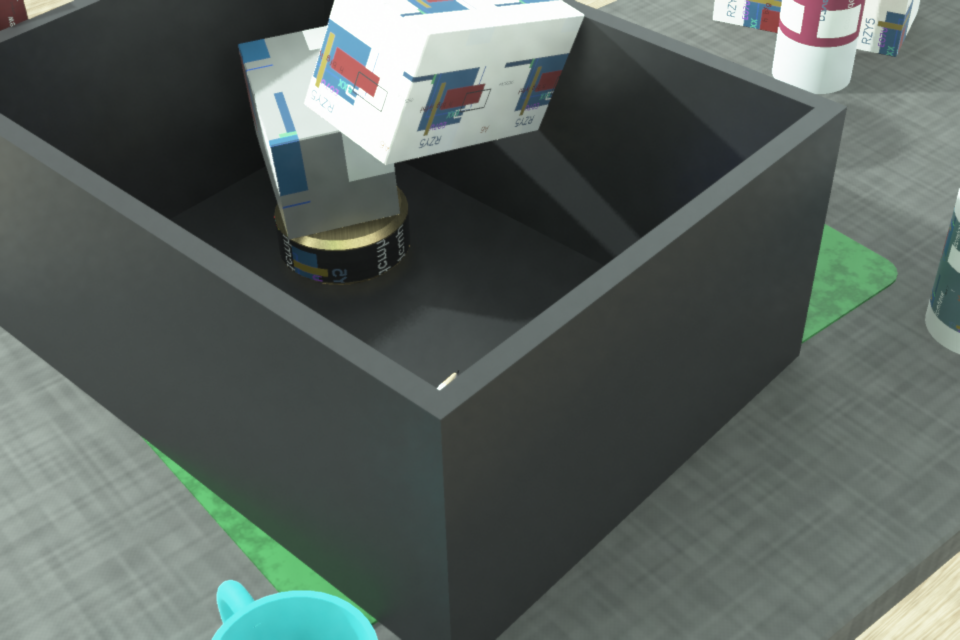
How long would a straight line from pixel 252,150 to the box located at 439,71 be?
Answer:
0.285 meters or so.
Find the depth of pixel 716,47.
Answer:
The depth is 1.065 meters.
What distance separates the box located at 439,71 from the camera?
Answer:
Estimated at 0.669 meters.
